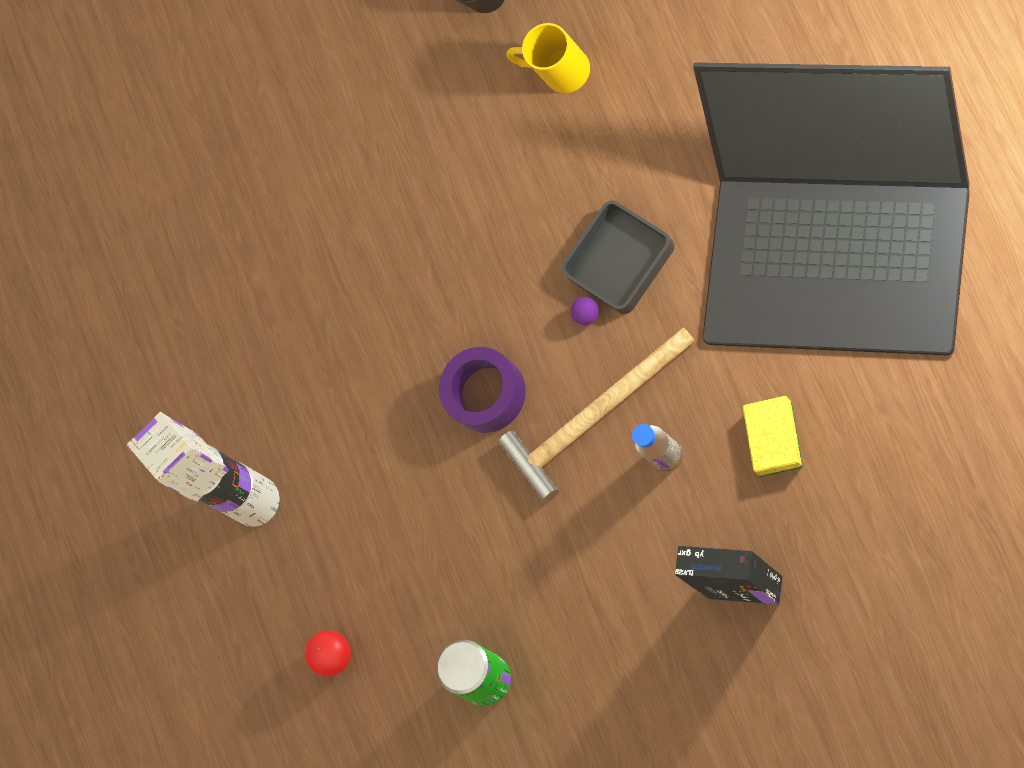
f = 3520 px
The can at (473, 672) sits 4.74 m from the camera.
The hammer at (587, 417) has a depth from the camera of 4.87 m.
The distance between the camera and the tray at (618, 257) comes out to 4.94 m.
The estimated depth of the surface at (767, 425) from the camera is 4.78 m.
The box at (728, 574) appears at a camera distance of 4.60 m.
The distance from the hammer at (587, 417) to the box at (728, 574) is 0.38 m.
The estimated depth of the surface at (308, 317) from the camera is 5.07 m.
The distance from the camera to the surface at (201, 474) is 4.76 m.
